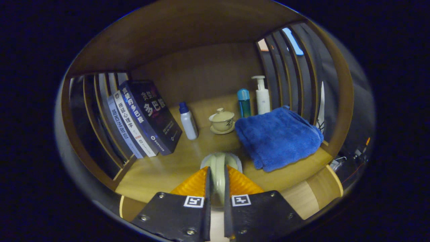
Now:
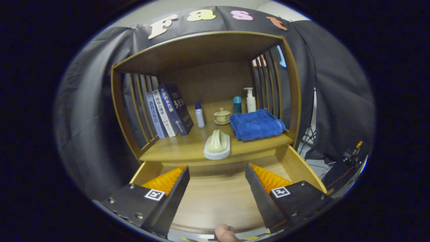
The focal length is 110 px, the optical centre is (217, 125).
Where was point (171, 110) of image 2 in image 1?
[141, 120]
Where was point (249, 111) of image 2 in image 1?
[261, 110]
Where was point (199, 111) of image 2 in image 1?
[186, 115]
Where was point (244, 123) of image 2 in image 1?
[266, 138]
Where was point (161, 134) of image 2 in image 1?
[138, 154]
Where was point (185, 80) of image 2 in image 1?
[164, 72]
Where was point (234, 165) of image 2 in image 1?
hidden
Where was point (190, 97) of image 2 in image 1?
[172, 95]
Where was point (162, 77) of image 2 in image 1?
[135, 73]
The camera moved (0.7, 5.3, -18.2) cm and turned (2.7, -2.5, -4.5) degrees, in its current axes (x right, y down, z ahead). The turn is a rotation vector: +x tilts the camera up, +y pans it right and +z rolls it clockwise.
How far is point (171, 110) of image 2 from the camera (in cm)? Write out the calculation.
In image 1: (141, 120)
Lens distortion: too large to triangulate
Estimated depth ≈ 42.8 cm
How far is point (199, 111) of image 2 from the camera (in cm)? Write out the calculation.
In image 1: (186, 115)
Lens distortion: small
Corrected for the turn = (186, 115) rotated by (-2.7, 2.5, 4.5) degrees = (192, 118)
Parallax in x = 192 - 199 = -7 px, too small to triangulate
Estimated depth ≈ 50.8 cm
